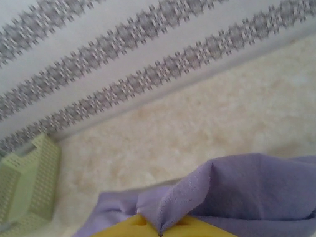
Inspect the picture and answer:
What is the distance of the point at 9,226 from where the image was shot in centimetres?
60.0

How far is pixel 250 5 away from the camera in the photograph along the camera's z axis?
1.841 feet

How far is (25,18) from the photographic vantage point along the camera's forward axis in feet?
1.912

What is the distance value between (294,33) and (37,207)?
0.774m

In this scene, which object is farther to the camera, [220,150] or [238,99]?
[238,99]

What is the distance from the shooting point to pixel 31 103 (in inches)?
30.22

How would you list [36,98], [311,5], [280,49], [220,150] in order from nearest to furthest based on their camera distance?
[220,150] < [311,5] < [280,49] < [36,98]

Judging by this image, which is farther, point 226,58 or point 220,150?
point 226,58

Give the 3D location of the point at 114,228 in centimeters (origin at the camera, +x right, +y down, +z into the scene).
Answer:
(-1.3, 3.4, 7.3)

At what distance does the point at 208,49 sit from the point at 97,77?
1.031ft

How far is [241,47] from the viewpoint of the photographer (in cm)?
63.4

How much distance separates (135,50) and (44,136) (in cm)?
40.8

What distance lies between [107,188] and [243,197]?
545 millimetres

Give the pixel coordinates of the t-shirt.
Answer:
(257, 189)

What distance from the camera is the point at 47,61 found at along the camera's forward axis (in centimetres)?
66.4

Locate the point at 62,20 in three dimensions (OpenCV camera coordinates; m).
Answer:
(-0.228, -0.231, 0.588)

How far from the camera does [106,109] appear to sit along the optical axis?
78.3 centimetres

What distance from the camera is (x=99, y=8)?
0.568 meters
